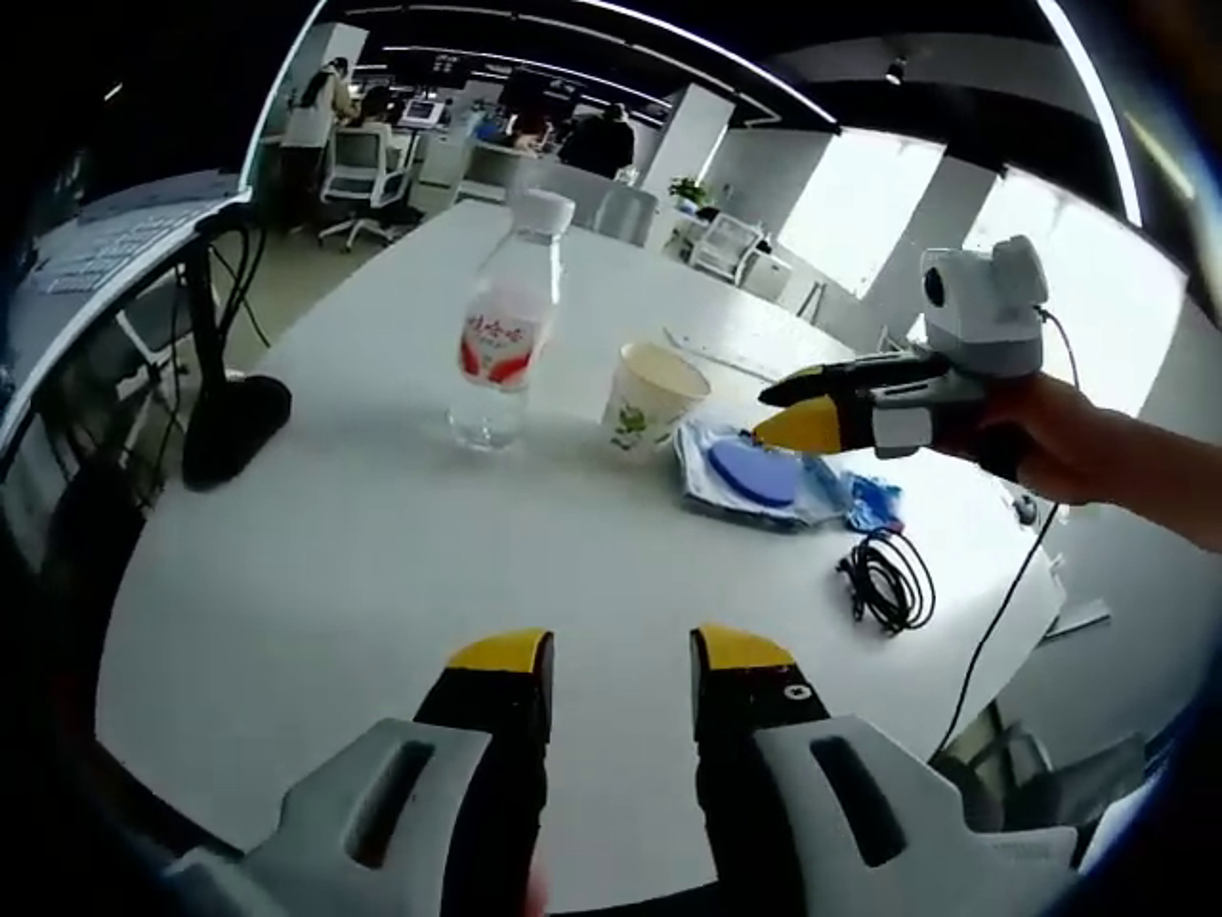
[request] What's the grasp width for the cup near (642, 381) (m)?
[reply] ~0.058 m
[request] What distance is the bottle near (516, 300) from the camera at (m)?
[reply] ~0.201 m
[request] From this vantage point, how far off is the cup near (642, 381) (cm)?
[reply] ~27.5 cm
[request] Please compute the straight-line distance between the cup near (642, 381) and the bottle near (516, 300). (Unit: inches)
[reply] ~4.2 in
